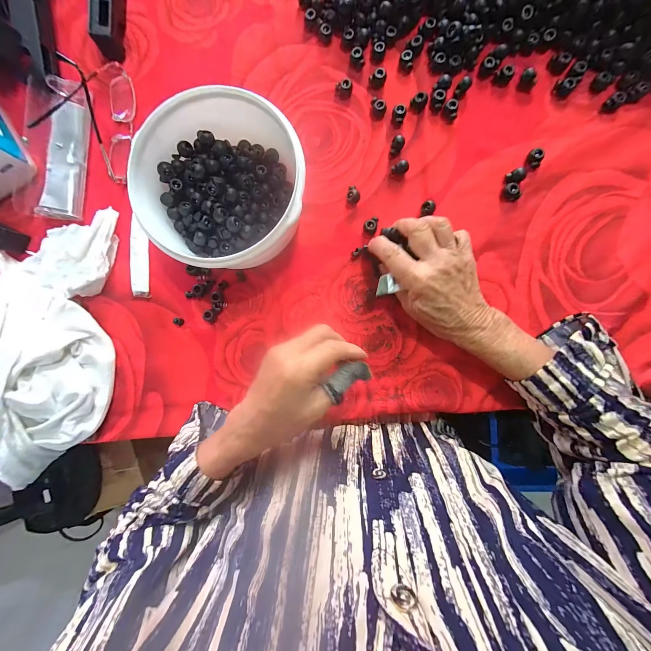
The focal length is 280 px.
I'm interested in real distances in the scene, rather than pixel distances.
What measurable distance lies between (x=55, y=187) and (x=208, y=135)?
0.21 meters

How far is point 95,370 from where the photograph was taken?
320 millimetres

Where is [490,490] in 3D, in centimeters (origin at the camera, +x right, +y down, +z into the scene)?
(13.3, 13.3, 22.7)

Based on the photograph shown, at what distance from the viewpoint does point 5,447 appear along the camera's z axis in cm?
29.7

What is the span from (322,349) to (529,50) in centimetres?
39.5

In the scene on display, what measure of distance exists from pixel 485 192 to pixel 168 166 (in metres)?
0.34

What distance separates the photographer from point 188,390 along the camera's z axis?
335mm

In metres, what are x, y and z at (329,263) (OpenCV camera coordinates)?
(0.005, -0.072, 0.328)

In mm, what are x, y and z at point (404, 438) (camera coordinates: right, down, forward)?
(81, 116, 289)

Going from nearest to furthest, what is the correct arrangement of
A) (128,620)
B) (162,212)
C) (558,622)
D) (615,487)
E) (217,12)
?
(558,622), (128,620), (615,487), (162,212), (217,12)

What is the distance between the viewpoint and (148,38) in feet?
1.09

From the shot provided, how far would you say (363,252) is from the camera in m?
0.32

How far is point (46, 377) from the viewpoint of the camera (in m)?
0.30

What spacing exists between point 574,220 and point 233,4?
455mm

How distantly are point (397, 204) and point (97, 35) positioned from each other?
14.92 inches

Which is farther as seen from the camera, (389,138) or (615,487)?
(389,138)

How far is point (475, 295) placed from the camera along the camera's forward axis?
0.894ft

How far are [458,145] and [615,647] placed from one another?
40.0 cm

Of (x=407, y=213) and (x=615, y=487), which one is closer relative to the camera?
(x=615, y=487)

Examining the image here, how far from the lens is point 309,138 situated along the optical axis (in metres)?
0.33

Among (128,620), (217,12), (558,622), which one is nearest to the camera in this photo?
(558,622)

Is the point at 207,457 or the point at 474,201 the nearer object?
the point at 207,457

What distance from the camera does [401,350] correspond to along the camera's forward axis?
0.32 meters
